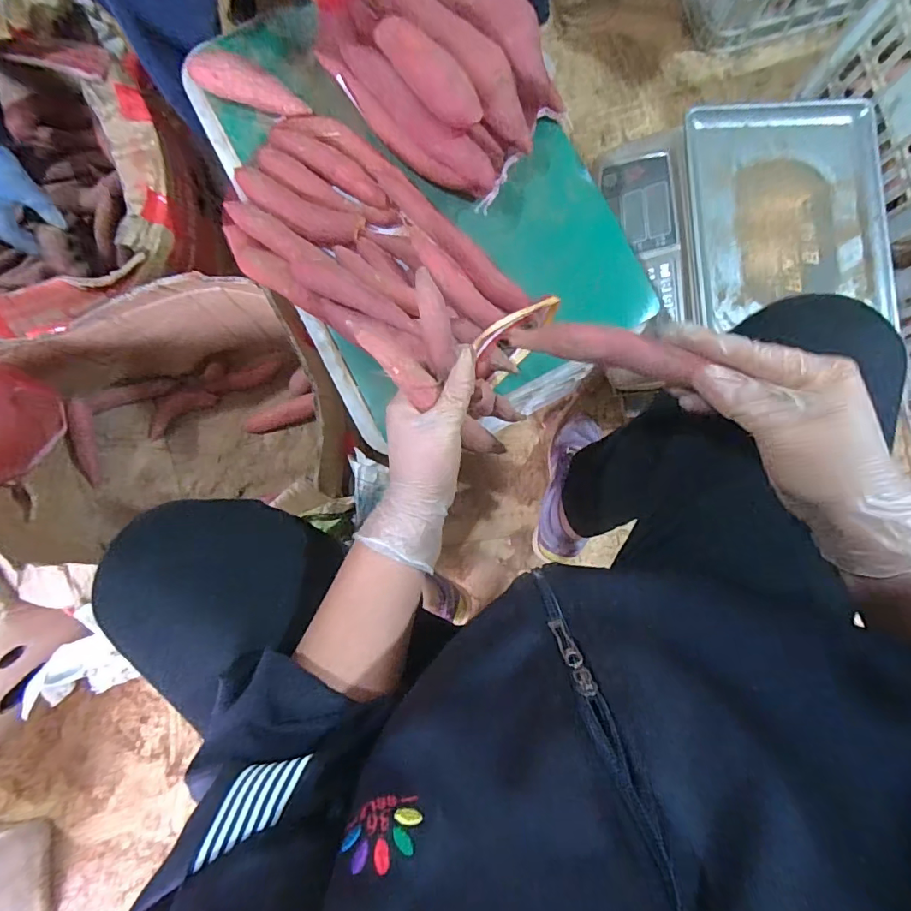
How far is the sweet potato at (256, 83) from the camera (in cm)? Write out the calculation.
Opposite edges: (190, 55), (309, 114)
Real size ≈ 12.8 cm
Size in the image = √((309 − 190)² + (114 − 55)²) = 133 px
Focal length ≈ 480 px
Distance from the camera = focal length × real size / size in the image = 480 × 12.8 / 133 = 46.2 cm
